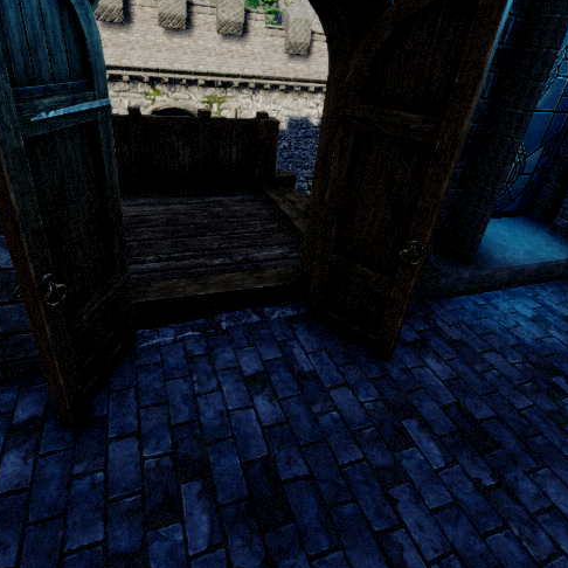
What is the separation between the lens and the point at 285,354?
3.11 m

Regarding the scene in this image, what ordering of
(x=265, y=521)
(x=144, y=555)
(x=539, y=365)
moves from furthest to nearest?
(x=539, y=365) > (x=265, y=521) > (x=144, y=555)

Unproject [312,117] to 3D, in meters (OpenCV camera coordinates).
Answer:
(1.88, -11.14, 24.15)

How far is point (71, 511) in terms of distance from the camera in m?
2.01

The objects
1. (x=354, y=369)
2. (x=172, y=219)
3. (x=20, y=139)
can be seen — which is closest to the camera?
(x=20, y=139)

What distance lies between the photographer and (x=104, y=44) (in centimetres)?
1761

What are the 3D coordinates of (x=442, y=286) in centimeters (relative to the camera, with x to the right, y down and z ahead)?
(137, 1, 330)

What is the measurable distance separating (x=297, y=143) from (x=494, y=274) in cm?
2338

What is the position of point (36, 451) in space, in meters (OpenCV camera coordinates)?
(-1.45, 0.97, 2.23)

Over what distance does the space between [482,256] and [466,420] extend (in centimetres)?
157

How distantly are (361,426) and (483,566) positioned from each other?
0.90 metres

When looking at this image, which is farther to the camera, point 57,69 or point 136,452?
point 136,452

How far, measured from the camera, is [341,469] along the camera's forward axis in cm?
238

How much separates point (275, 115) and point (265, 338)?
22940 millimetres

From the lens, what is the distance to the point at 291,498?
220 centimetres

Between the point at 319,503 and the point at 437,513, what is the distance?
26.2 inches

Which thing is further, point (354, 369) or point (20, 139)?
point (354, 369)

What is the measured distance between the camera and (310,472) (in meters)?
2.33

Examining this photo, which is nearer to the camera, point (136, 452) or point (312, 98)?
point (136, 452)

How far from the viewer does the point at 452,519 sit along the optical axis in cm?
222

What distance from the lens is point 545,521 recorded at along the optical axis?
227 centimetres

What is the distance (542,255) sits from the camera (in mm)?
3769

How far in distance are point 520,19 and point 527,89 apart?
0.48 metres
